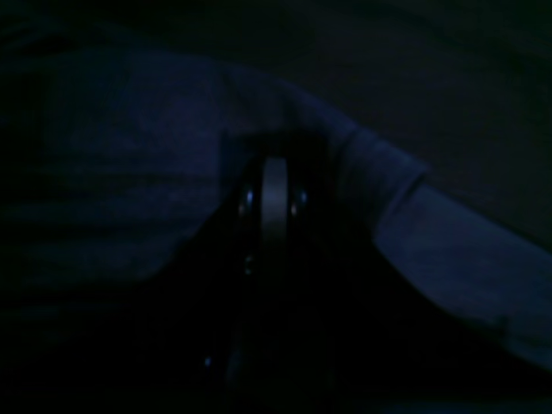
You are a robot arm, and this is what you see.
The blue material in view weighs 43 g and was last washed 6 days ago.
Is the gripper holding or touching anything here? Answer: It's too dark to tell whether the gripper is holding or touching anything.
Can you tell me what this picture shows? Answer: It is a very dark, blurry close-up of what looks like bluish folded fabric, with a dark shape in front that has a pale upright strip and a few small light specks.
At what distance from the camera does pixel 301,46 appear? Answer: 0.109 metres
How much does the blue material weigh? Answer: 43 g
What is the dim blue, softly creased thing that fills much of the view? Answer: It looks like a piece of cloth, though the dark makes it hard to be sure.
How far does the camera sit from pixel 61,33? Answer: 0.125 metres
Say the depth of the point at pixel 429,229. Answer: 0.113 metres
